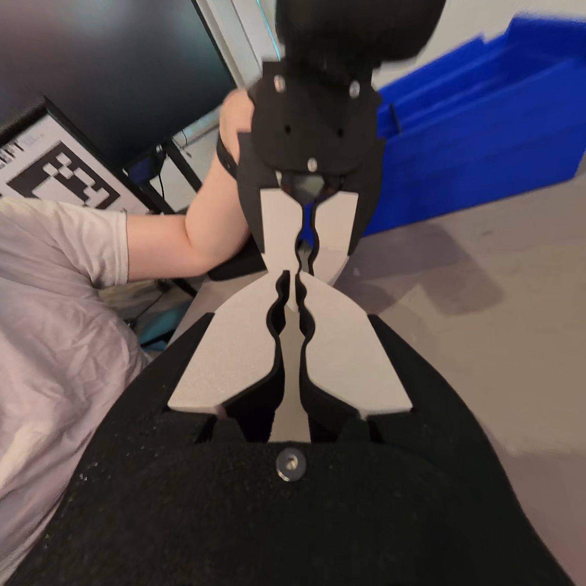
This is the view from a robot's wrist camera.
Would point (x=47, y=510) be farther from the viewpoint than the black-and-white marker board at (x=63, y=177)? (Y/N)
N
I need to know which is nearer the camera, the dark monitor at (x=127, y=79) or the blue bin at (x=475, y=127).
The blue bin, by the look of it.
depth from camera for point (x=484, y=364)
7 inches or so.
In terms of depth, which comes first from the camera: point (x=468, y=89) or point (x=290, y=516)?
Closer: point (x=290, y=516)
